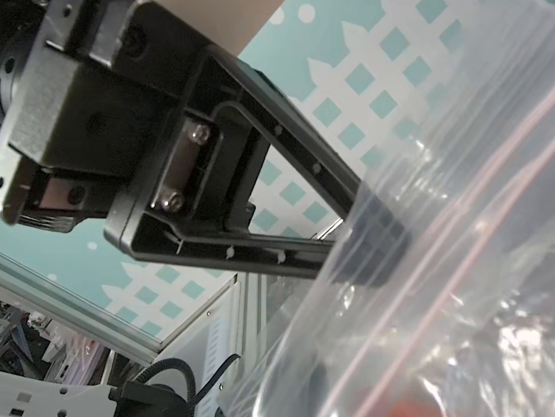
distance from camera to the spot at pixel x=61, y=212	122 mm
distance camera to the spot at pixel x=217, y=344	602 mm
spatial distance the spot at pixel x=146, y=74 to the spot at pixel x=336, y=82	436 mm
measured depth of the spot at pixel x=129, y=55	104 mm
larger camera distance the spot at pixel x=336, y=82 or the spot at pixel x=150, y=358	the spot at pixel x=150, y=358
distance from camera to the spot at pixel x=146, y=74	109 mm
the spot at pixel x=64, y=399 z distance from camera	342 mm
